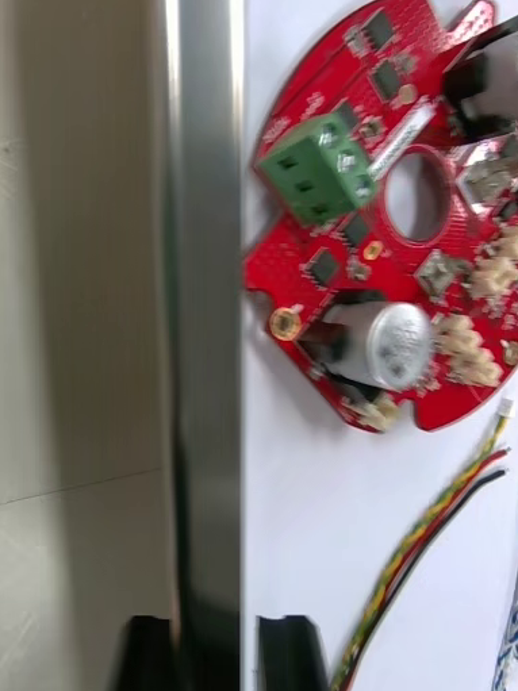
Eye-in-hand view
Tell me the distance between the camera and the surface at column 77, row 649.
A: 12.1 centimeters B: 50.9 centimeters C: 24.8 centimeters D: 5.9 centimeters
A: 12.1 centimeters
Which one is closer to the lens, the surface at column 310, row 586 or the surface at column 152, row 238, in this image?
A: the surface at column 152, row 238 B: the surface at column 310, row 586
A: the surface at column 152, row 238
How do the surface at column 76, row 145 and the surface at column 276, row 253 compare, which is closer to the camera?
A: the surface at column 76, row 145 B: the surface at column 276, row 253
A: the surface at column 76, row 145
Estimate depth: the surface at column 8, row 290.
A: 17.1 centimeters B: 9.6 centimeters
B: 9.6 centimeters
